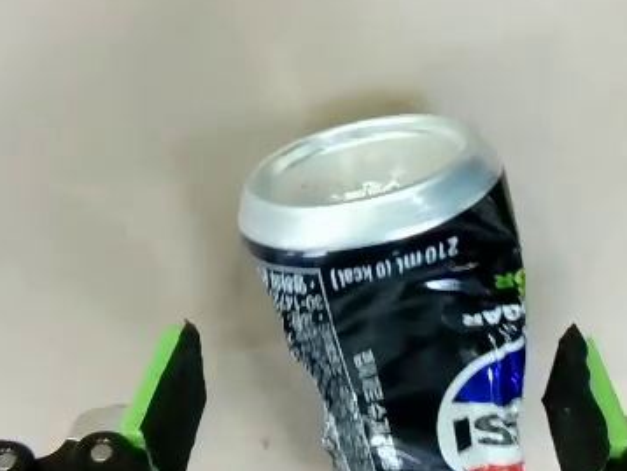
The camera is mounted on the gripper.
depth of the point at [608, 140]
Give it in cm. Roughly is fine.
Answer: about 15 cm
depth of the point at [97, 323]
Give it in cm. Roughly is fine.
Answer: about 15 cm
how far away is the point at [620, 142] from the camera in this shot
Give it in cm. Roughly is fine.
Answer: about 15 cm
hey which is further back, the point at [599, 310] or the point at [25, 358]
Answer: the point at [599, 310]
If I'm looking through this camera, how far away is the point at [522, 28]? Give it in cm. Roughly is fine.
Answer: about 14 cm
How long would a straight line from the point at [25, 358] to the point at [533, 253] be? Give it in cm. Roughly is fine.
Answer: about 13 cm
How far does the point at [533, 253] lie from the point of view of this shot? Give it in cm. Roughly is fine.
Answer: about 16 cm
